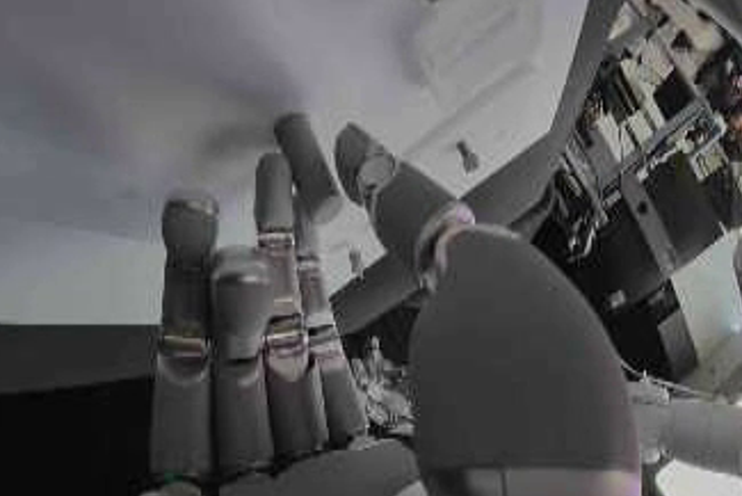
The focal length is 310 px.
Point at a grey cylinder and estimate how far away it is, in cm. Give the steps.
Pixel: (316, 188)
Endpoints: (286, 118), (330, 220)
Apparent span = sqrt((330 - 286)^2 + (220 - 118)^2) = 111 px
True span ≈ 4.0 cm
Depth = focal length * true span / apparent span = 310 * 4.0 / 111 = 11.2 cm
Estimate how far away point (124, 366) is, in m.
0.256
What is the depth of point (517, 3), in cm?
11.5
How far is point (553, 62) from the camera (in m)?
0.198
